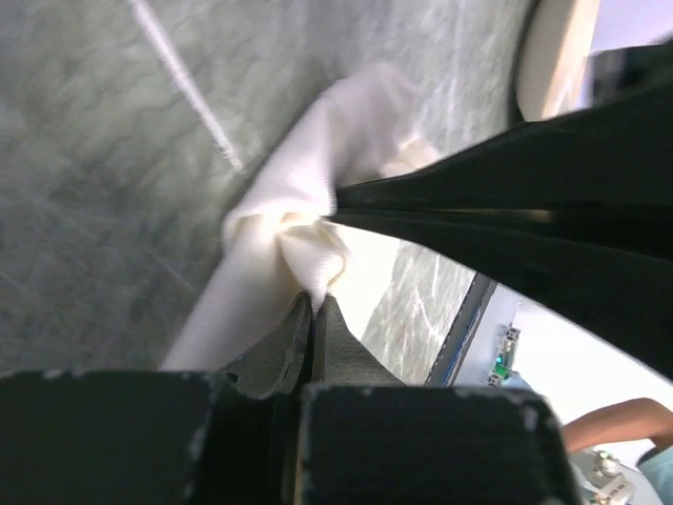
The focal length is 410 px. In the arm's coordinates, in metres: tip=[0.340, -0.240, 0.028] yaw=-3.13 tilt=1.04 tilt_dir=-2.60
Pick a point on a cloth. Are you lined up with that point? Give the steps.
Cloth: pixel (355, 136)
Where the gripper would land, going straight down: (278, 288)
Offset right in the image: about 0.028 m
Offset up in the image: about 0.056 m
Image right, in the arm's axes = (cos(yaw), sin(yaw)) = (cos(-3.13), sin(-3.13)) = (-1.000, -0.012)
Image up, in the arm's axes = (-sin(yaw), cos(yaw)) = (0.012, -1.000)
Move = offset right * image right + offset up * image up = 0.028 * (-1.000, -0.012) + 0.056 * (0.012, -1.000) = (-0.027, -0.056) m
New position = tip + move = (0.340, -0.240) + (-0.027, -0.056) = (0.313, -0.296) m
Length of the move = sqrt((-0.027)^2 + (-0.056)^2) = 0.062 m
Lined up (within 0.02 m)? 0.062 >= 0.02, so no
